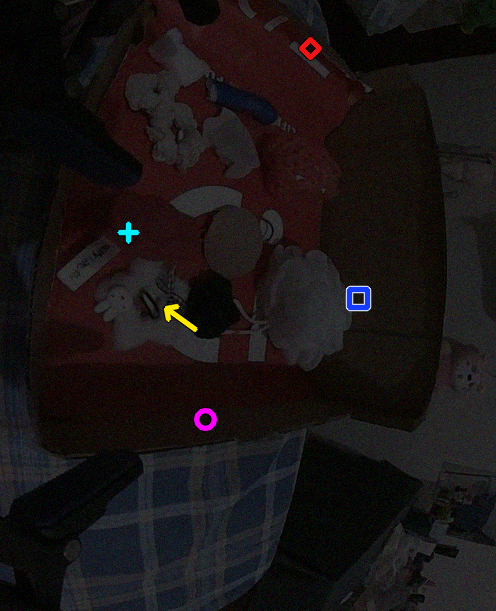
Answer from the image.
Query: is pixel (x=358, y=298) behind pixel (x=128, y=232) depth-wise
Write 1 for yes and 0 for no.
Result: 1
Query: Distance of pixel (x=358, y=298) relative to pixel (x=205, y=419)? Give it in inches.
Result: 7.4
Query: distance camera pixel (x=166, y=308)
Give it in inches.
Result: 7.7
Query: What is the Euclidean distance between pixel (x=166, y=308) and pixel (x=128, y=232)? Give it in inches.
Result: 2.3
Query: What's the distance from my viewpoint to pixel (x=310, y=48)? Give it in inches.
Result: 9.7
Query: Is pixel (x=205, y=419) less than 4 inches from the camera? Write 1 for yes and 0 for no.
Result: 0
